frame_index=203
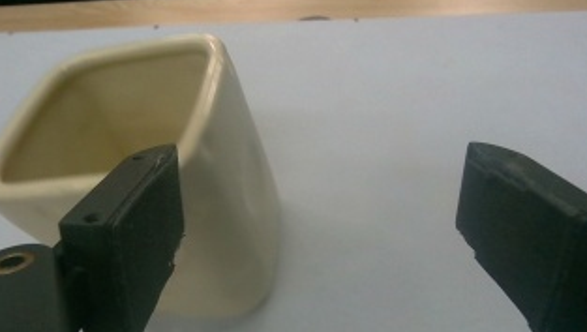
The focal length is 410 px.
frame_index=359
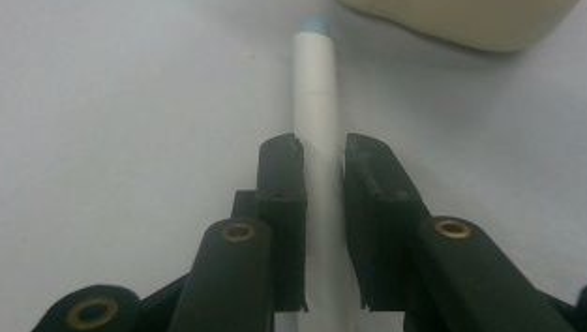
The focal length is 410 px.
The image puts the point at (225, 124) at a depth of 13.0 centimeters.
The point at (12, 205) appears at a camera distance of 12.0 centimeters.
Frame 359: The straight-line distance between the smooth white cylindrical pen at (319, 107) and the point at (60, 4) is 11.7 centimeters.
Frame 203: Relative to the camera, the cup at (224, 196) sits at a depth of 14.1 centimeters.
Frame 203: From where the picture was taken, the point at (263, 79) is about 32.0 centimeters away.
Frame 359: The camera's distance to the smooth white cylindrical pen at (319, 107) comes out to 10.8 centimeters.
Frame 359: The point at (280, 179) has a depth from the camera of 8.4 centimeters.
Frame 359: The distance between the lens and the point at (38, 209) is 11.9 centimeters.
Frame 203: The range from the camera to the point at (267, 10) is 43.1 centimeters.
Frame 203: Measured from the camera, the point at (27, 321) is 5.4 centimeters away.
